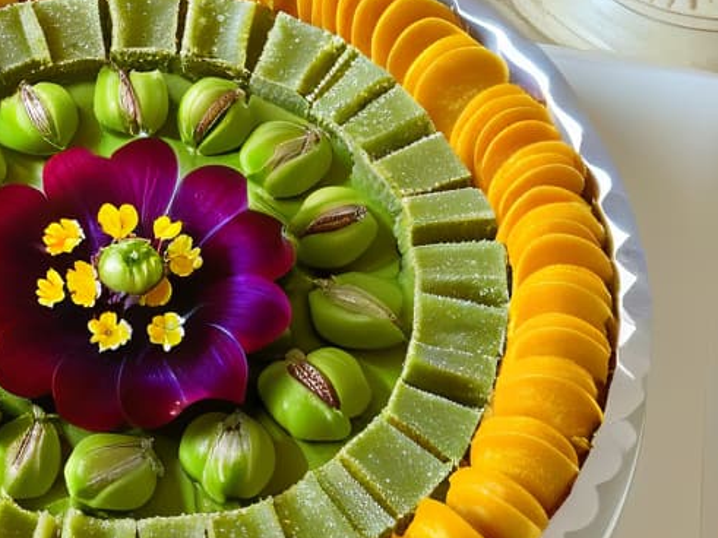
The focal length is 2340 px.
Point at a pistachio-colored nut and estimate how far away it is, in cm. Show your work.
Position in the image: (315, 392)
Endpoints: (256, 392), (369, 392)
Apparent size = 369 - 256 = 113 px
True size: about 3.0 cm
Depth = focal length * true size / apparent size = 2340 * 3.0 / 113 = 62.1 cm
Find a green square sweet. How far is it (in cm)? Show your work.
Position in the image: (394, 467)
Endpoints: (348, 443), (435, 489)
Apparent size = sqrt((435 - 348)^2 + (489 - 443)^2) = 98 px
True size: about 2.5 cm
Depth = focal length * true size / apparent size = 2340 * 2.5 / 98 = 59.7 cm
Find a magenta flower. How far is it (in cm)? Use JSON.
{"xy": [126, 285], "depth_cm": 61.9}
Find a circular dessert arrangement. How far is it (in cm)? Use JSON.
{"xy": [123, 313], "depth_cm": 62.6}
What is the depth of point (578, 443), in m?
0.603
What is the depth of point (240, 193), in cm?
63.8
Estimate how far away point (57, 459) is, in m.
0.614
